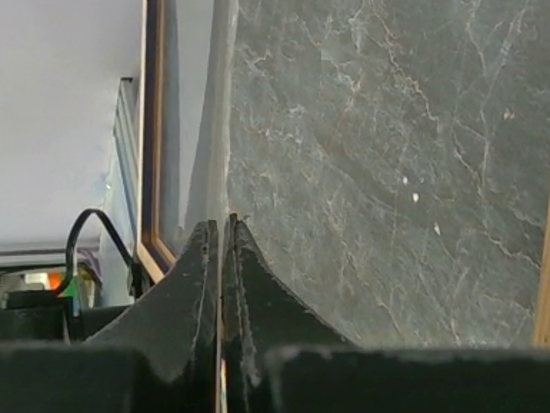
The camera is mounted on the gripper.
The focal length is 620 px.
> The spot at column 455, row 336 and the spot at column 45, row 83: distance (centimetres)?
about 60.4 centimetres
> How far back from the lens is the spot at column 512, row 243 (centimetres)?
about 16.1 centimetres
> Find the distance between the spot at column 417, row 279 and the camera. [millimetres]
about 198 millimetres
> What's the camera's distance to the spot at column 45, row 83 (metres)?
about 0.670 metres
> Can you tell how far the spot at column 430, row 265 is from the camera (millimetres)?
about 191 millimetres
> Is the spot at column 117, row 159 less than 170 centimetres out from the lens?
yes
